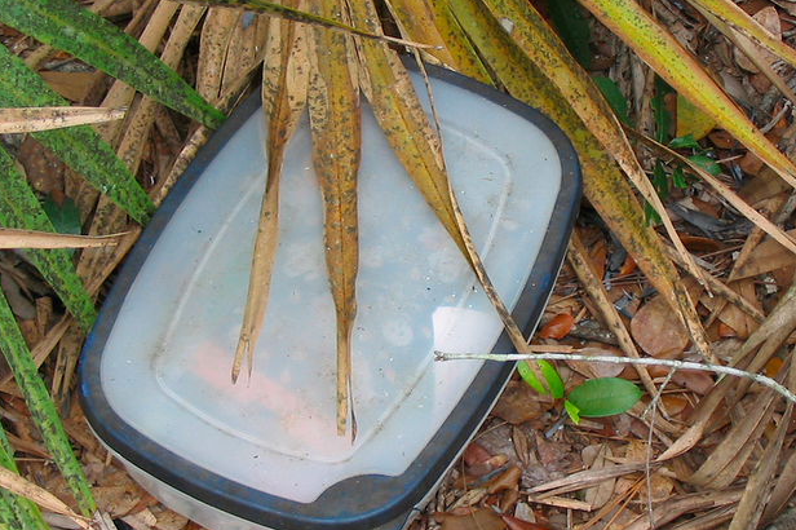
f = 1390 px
Input: Depth to the plastic container located at (x=290, y=388), please.
Output: 65.0 centimeters
Input: Can you tell how far the blue rim of lid located at (x=358, y=494) is from the camera?
Output: 62.5 centimeters
Input: Along the viewing direction, how far away is the green seedling located at (x=583, y=393)?
Output: 70.1 centimeters
Input: distance from camera to the spot at pixel (x=455, y=499)?
Output: 71.2 centimeters
Input: Taking depth into account, what's the distance between the spot at pixel (x=455, y=499) and the blue rim of lid located at (x=358, y=494)?
Output: 10.1 centimeters
